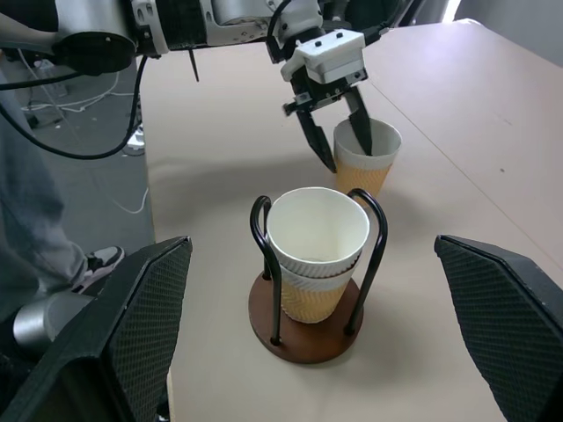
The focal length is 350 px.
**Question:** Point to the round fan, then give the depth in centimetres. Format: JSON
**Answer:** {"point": null, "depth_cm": null}

**Question:** Give a pixel on the loose paper cup, and its distance along the optical axis in centimetres. Format: JSON
**Answer:** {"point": [366, 163], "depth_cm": 35}

